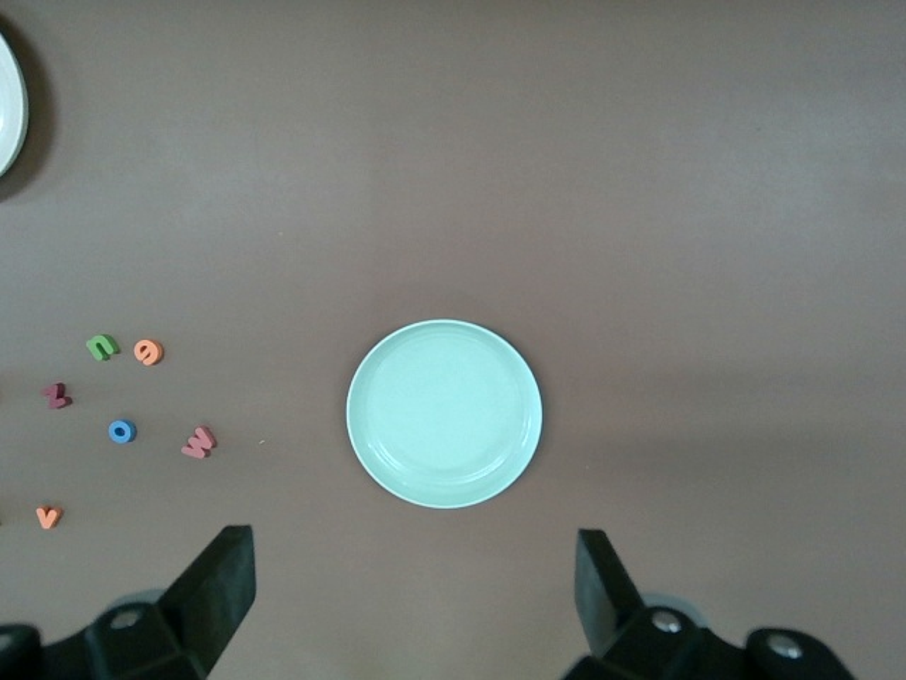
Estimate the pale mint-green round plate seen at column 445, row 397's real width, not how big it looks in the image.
19.8 centimeters
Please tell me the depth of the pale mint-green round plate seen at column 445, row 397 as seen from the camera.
57.1 centimeters
